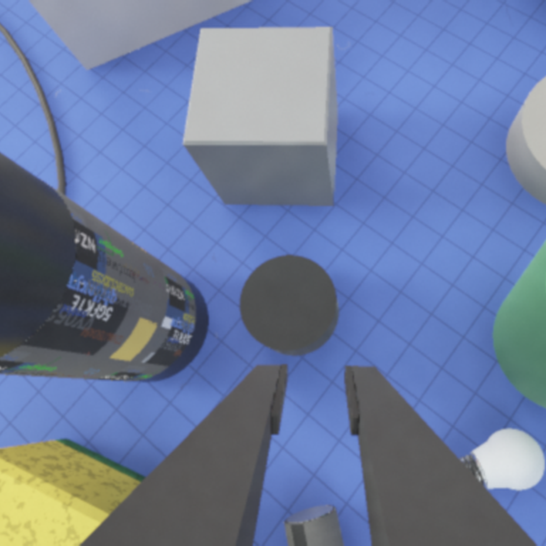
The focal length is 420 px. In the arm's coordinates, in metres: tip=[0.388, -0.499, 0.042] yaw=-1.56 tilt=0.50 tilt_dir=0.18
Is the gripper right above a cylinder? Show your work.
Cylinder: pixel (289, 304)
Where the gripper would land: (325, 377)
Gap right in the picture ~ -0.013 m
Gap up in the picture ~ 0.024 m
Picture right, in the arm's axes = (cos(yaw), sin(yaw)) = (cos(-1.56), sin(-1.56)) = (0.011, -1.000)
Picture up, in the arm's axes = (-sin(yaw), cos(yaw)) = (1.000, 0.011)
Move = gap right * picture right + gap up * picture up = -0.013 * (0.011, -1.000) + 0.024 * (1.000, 0.011) = (0.024, 0.013) m
New position = tip + move = (0.388, -0.499) + (0.024, 0.013) = (0.412, -0.486) m
Length of the move = sqrt(0.024**2 + 0.013**2) = 0.027 m
Lined up (within 0.02 m)? 0.027 >= 0.02, so no
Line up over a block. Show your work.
Block: pixel (265, 115)
Where the gripper would land: (325, 377)
Gap right in the picture ~ -0.019 m
Gap up in the picture ~ 0.084 m
Picture right, in the arm's axes = (cos(yaw), sin(yaw)) = (cos(-1.56), sin(-1.56)) = (0.011, -1.000)
Picture up, in the arm's axes = (-sin(yaw), cos(yaw)) = (1.000, 0.011)
Move = gap right * picture right + gap up * picture up = -0.019 * (0.011, -1.000) + 0.084 * (1.000, 0.011) = (0.084, 0.020) m
New position = tip + move = (0.388, -0.499) + (0.084, 0.020) = (0.472, -0.479) m
Length of the move = sqrt(0.084**2 + 0.020**2) = 0.086 m
Already lined up (within 0.02 m)? 0.086 >= 0.02, so no
